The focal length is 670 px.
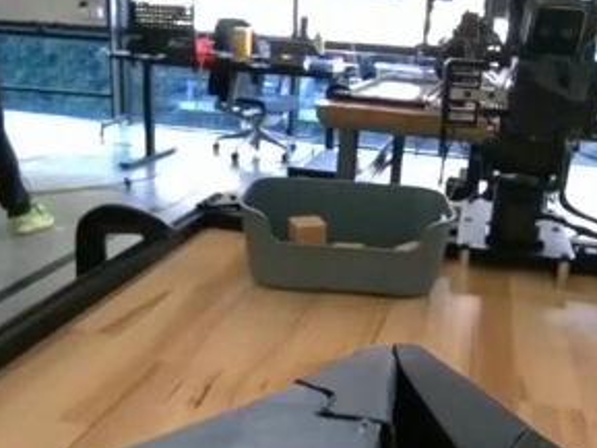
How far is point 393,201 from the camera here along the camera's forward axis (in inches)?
28.40

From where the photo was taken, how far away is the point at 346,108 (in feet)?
6.696

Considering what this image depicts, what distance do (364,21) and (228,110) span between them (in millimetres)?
1109

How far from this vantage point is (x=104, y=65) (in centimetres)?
494.8

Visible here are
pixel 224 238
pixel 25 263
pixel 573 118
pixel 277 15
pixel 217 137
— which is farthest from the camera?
pixel 217 137

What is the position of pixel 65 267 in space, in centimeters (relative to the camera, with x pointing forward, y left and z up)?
(296.8, 102.0, -19.2)

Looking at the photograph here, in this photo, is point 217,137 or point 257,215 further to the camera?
point 217,137

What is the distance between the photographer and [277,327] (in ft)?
1.839

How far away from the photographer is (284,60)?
13.785ft

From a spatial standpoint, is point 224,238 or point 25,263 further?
point 25,263

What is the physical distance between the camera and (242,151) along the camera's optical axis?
4879 mm

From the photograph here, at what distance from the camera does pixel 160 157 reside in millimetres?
4760

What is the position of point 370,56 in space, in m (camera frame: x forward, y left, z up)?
(4.263, -0.459, 1.052)

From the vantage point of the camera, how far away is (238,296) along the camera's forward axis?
621 mm

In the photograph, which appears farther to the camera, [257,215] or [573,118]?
[257,215]

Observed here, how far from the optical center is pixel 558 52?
1.881ft

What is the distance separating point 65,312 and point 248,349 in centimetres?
15.7

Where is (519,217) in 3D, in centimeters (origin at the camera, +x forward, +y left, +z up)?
(73.0, -24.4, 0.7)

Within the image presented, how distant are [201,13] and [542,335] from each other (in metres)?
4.305

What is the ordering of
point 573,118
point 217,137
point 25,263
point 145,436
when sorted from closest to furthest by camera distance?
point 145,436, point 573,118, point 25,263, point 217,137

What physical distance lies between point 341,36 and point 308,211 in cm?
376.5

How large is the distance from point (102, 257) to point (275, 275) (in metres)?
0.207

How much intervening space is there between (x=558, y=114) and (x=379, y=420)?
1.661 feet
